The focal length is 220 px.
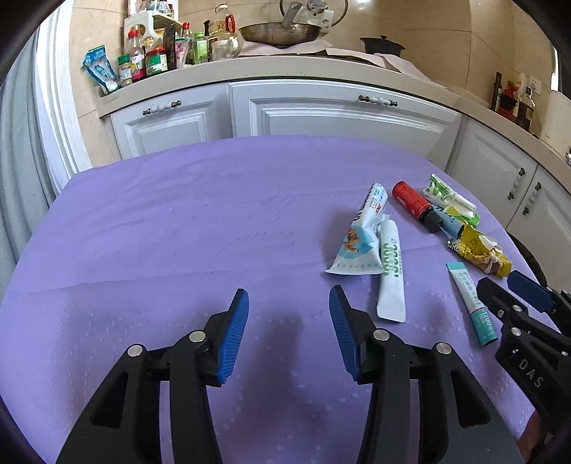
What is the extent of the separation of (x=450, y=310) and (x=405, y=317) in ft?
0.151

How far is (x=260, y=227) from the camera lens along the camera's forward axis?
201 millimetres

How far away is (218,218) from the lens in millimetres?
209

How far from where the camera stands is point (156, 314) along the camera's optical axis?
0.133 meters

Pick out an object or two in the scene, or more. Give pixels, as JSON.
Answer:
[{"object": "pan", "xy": [278, 32]}]

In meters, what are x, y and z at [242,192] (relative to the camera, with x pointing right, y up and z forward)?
(-0.053, 0.053, 0.241)

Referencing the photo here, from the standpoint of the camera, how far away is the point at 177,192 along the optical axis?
24.5cm

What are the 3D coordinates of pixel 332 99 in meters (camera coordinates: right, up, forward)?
(0.114, 0.365, 0.479)

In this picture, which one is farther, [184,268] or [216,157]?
[216,157]

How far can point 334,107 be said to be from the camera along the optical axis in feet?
1.634

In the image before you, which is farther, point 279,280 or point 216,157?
point 216,157

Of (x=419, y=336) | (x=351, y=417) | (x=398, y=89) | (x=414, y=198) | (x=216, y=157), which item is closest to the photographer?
(x=351, y=417)

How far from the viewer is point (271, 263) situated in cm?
17.1

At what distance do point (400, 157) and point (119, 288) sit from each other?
0.445 metres

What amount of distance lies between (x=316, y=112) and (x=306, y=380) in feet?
1.891

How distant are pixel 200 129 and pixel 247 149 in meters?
0.308

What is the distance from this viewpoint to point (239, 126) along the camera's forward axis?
50.2cm

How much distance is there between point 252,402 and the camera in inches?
3.85
